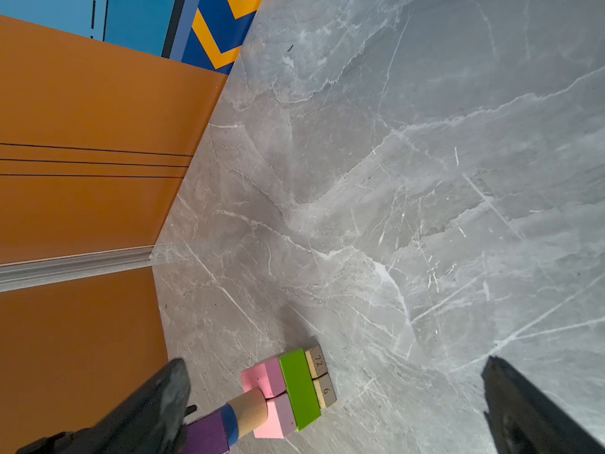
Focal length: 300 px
In its own frame, the gripper should go toward the blue cylinder at (230,423) by 8.8 centimeters to the left and 18.4 centimeters down.
The straight-line distance between the gripper tips and the lime-green bar at (300,388) is 22.9 centimeters.
In the gripper's forward direction, the gap from the tips to the blue cylinder at (230,423) measures 8.8 centimeters.
